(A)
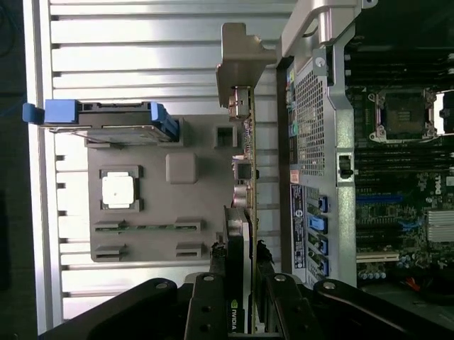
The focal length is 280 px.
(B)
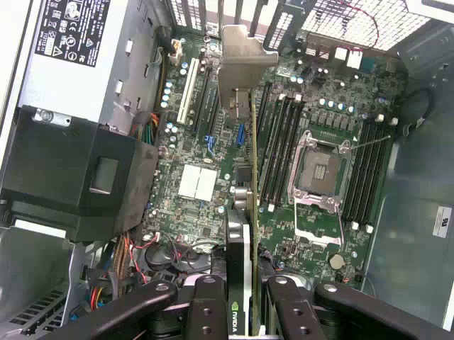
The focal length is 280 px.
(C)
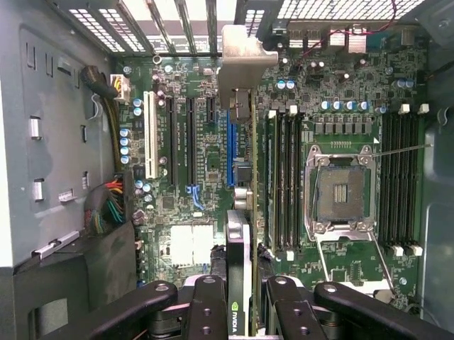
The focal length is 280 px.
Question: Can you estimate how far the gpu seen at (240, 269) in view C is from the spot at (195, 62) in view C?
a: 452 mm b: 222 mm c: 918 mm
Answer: b

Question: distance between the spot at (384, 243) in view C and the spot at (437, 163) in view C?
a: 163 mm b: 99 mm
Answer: b

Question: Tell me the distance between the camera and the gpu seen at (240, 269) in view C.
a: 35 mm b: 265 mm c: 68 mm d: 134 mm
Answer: d

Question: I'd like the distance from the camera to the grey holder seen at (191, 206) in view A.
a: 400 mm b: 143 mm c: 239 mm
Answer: a

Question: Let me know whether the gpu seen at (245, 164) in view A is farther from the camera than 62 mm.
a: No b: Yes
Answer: b

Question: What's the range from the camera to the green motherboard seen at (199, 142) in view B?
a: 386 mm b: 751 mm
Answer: a

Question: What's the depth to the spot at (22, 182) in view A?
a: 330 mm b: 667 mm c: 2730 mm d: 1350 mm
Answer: d

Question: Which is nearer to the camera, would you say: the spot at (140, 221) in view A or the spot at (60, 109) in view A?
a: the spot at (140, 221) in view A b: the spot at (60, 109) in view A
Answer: b

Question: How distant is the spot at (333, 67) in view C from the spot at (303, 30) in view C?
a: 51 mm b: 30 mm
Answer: a

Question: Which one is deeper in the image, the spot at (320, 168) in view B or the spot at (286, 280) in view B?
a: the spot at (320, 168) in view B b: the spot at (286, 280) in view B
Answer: a

